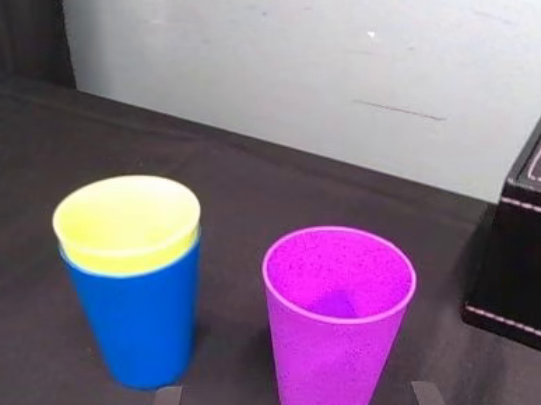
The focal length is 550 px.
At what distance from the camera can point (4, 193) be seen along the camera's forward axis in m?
0.432

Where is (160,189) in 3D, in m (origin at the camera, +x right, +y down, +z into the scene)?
(-0.053, -0.006, 0.265)

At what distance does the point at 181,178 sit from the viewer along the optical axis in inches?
18.15

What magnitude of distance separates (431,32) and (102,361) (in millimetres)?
544

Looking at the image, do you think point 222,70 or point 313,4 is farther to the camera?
point 222,70

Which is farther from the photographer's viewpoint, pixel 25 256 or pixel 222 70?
pixel 222 70

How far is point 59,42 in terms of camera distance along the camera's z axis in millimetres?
830

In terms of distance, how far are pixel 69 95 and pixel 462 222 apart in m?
0.441

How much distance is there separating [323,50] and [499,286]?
0.510m

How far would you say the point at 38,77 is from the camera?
2.842ft

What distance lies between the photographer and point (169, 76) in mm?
907

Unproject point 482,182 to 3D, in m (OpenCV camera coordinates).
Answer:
(0.270, -0.025, 0.705)

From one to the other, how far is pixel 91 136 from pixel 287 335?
372mm

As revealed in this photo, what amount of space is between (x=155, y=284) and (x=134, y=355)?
0.047m

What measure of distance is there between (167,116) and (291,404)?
1.252 ft

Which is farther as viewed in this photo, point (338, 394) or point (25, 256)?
point (25, 256)

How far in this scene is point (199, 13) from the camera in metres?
0.822

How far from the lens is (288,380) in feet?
0.793

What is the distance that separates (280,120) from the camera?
829mm

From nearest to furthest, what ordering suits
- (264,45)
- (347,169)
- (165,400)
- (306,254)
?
(165,400)
(306,254)
(347,169)
(264,45)

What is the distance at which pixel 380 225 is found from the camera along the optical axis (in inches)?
16.04

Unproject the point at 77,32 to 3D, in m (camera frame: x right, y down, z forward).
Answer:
(-0.339, -0.297, 0.975)

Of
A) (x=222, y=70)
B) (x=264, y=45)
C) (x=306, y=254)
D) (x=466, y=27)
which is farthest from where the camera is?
(x=222, y=70)
